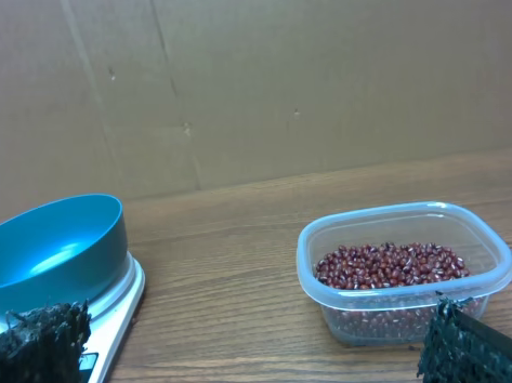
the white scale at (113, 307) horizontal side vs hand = left
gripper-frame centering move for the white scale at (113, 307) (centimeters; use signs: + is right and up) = -14.9, -18.0
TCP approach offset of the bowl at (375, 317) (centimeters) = 12.4
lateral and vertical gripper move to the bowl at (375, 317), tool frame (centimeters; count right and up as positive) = 8.3, -11.8
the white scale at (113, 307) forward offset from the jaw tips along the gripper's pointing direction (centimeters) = 19.9
